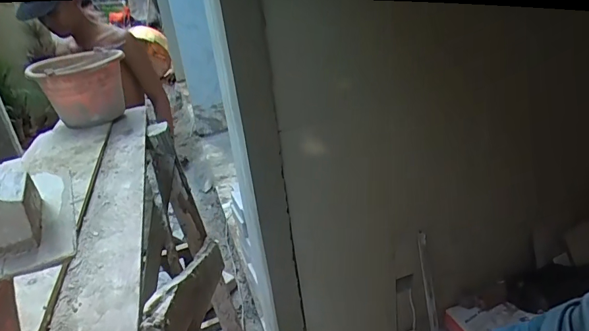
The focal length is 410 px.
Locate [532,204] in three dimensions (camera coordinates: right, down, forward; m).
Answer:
(0.886, 0.143, 1.543)

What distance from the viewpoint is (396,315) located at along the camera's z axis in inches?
67.55

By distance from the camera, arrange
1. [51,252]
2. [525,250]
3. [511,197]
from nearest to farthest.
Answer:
[51,252]
[511,197]
[525,250]

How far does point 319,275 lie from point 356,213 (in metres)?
0.364

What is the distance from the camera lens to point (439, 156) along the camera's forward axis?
121.9cm

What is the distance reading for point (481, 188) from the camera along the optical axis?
1421 mm

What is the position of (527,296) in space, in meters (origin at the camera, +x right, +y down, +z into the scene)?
(0.960, 0.539, 1.710)

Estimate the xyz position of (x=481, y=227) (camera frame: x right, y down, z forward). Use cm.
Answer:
(70.8, 23.3, 156.6)

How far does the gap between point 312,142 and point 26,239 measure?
2.976ft

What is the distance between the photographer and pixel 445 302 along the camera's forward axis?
171.7cm

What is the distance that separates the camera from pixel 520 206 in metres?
1.535

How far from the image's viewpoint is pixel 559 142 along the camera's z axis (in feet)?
4.712

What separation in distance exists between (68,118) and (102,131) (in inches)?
4.13

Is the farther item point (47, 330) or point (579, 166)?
point (579, 166)

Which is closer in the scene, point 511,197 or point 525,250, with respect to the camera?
point 511,197

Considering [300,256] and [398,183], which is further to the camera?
[300,256]

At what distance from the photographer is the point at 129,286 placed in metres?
0.527

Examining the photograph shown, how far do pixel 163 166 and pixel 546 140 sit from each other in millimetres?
1234

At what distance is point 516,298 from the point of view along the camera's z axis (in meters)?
1.686

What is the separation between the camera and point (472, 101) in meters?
1.021

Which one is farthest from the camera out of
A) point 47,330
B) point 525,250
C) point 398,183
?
point 525,250

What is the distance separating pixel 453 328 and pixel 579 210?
2.248ft

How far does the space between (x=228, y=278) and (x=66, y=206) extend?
86.99 inches
